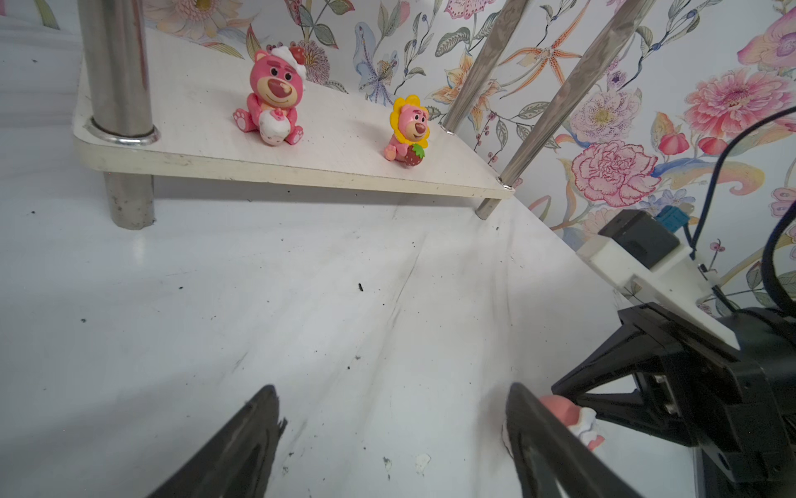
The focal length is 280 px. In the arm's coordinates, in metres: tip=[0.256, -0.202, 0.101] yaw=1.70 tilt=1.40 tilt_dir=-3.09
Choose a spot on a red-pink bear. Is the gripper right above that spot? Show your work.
Red-pink bear: pixel (274, 101)
Spot straight below the gripper: (312, 485)
Gap right in the picture ≈ -0.099 m
Gap up in the picture ≈ 0.179 m
Picture right, in the arm's axes = (cos(yaw), sin(yaw)) = (cos(1.70), sin(1.70)) = (-0.129, 0.992)
Picture up, in the arm's axes = (-sin(yaw), cos(yaw)) = (-0.992, -0.129)
Move = gap right × picture right + gap up × picture up = -0.099 × (-0.129, 0.992) + 0.179 × (-0.992, -0.129) = (-0.165, -0.121) m
Target = tip + move = (0.256, -0.202) + (-0.165, -0.121) = (0.091, -0.323) m
Length of the move = √((-0.165)² + (-0.121)²) = 0.205 m
Lined up (within 0.02 m)? 0.205 ≥ 0.02, so no
